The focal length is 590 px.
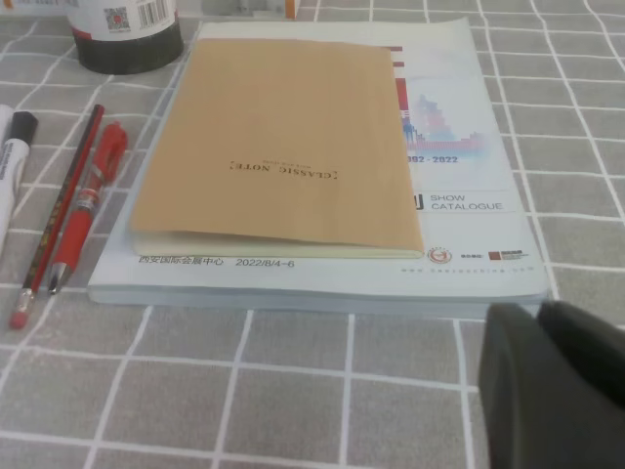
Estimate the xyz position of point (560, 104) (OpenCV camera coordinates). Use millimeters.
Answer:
(172, -99, 401)

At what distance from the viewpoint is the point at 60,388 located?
24.7 centimetres

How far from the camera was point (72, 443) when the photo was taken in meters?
0.229

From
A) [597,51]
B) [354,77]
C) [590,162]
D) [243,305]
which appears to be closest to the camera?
[243,305]

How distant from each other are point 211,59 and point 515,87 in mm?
210

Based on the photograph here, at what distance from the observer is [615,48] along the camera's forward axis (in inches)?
17.98

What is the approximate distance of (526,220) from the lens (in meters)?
0.305

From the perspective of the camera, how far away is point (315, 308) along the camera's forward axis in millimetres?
273

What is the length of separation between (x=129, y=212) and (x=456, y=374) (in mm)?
182

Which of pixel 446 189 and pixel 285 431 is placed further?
pixel 446 189

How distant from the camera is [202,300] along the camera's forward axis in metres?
0.275

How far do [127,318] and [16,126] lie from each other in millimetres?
175

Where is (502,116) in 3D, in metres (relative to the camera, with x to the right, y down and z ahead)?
(0.131, -0.088, 0.391)

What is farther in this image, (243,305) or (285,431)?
(243,305)

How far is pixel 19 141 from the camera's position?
358mm

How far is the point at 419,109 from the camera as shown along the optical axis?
0.379 metres

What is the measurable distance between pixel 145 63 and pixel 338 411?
314 mm

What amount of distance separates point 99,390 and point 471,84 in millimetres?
304

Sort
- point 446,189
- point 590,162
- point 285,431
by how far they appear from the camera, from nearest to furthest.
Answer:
point 285,431 < point 446,189 < point 590,162

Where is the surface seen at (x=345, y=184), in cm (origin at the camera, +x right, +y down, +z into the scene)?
(2.2, -3.5, 30.7)

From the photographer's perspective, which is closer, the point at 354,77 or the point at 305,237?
the point at 305,237

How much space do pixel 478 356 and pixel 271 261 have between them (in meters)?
0.102

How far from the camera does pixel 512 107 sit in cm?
39.8
